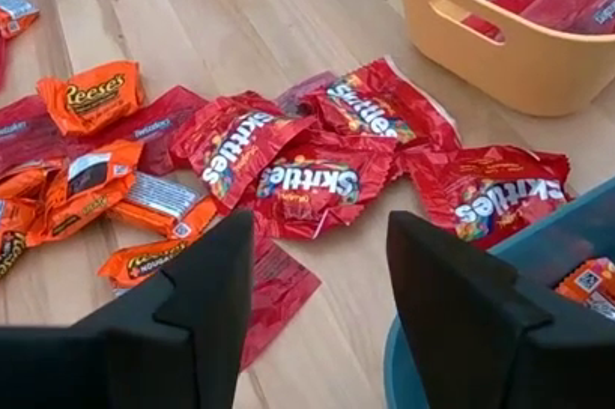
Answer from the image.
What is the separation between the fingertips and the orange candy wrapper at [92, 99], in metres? 0.272 metres
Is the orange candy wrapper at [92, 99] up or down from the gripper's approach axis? down
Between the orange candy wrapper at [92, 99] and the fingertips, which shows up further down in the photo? the fingertips
